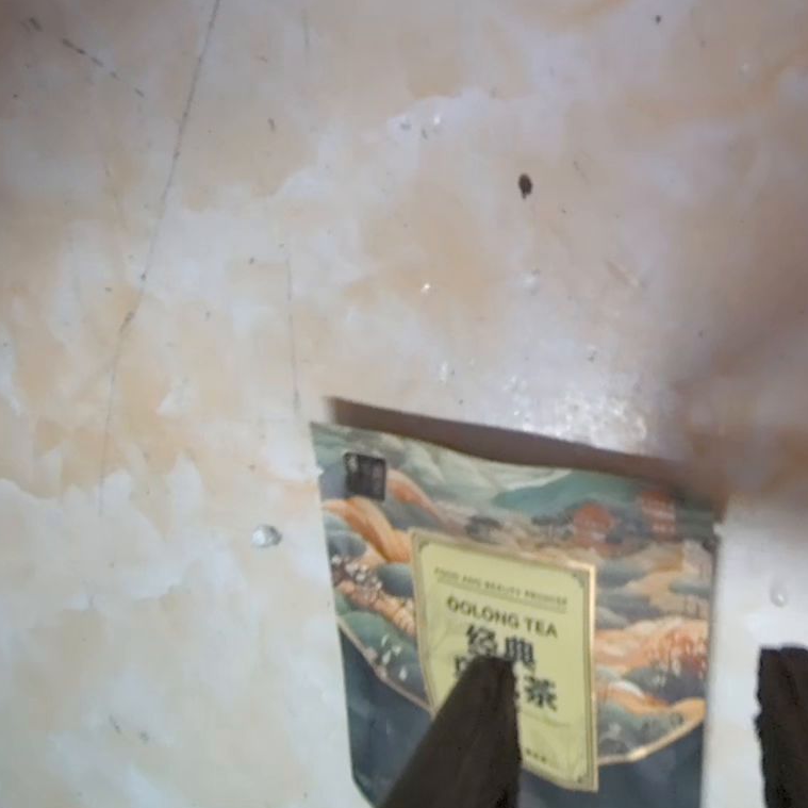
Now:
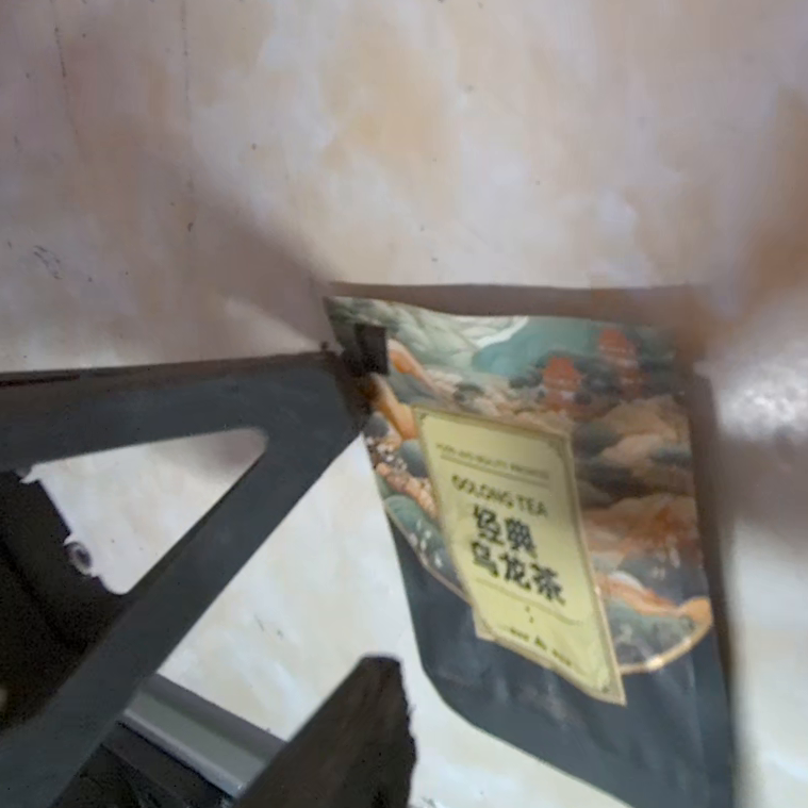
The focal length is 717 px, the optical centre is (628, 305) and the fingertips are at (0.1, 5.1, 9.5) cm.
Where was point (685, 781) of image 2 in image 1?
out of view
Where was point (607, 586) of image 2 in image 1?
[604, 692]
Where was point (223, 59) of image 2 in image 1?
[230, 173]
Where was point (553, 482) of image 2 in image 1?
[569, 608]
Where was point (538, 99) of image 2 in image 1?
[606, 296]
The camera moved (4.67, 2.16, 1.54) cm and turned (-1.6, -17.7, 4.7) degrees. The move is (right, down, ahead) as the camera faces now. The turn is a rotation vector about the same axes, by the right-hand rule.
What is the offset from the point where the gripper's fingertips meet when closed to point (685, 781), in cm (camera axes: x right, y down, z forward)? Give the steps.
In image 1: out of view, so can't triangulate
Depth by eye ~ 12.6 cm
Right of the camera ~ 1.0 cm
Down from the camera ~ 7.8 cm
From the fingertips = (right, down, depth) - fingertips = (1.0, 7.8, 12.6) - (0.1, 5.1, 9.5) = (0.9, 2.7, 3.1) cm
Between the fingers? no
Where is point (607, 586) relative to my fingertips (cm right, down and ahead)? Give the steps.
In image 1: (604, 692)
Lens distortion: small
With the camera's turn undone = (604, 692) rotated by (1.6, 17.7, -4.7) degrees = (862, 675)
Shift in x = 862 - 607 = 255 px
Pixels from centre = 862 - 628 = 234 px
Depth = (focal length * move right - pixels from centre * move ahead) / shift = (717 * 4.67 - 234 * 1.54) / 255 = (3348.39 - 360.36) / 255 = 2988.03 / 255 = 11.7 cm
Right of the camera ~ -0.3 cm
Down from the camera ~ 4.3 cm
From the fingertips = (right, down, depth) - fingertips = (-0.3, 4.3, 11.7) - (0.1, 5.1, 9.5) = (-0.4, -0.8, 2.2) cm
Between the fingers? no
